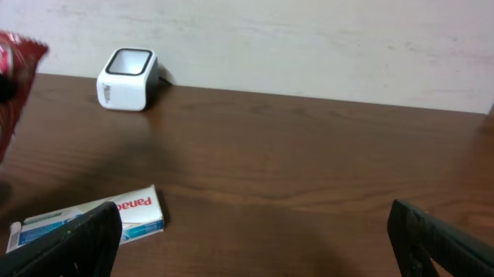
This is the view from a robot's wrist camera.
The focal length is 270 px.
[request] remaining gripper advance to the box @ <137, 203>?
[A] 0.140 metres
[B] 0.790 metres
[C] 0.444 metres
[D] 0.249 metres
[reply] [A]
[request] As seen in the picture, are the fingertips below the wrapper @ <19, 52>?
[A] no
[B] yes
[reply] [B]
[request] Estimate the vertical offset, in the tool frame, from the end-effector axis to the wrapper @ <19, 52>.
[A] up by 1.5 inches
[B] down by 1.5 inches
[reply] [A]
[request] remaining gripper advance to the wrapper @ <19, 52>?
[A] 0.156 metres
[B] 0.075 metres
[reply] [A]
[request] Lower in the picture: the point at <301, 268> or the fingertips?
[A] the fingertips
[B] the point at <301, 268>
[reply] [B]
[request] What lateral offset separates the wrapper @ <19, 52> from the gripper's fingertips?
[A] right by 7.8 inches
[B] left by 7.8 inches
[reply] [B]
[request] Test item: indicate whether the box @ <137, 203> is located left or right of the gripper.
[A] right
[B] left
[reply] [B]
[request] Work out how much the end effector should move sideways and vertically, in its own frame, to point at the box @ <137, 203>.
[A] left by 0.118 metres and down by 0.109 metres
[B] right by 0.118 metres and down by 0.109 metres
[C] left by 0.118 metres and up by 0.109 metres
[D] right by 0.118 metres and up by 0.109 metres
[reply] [A]
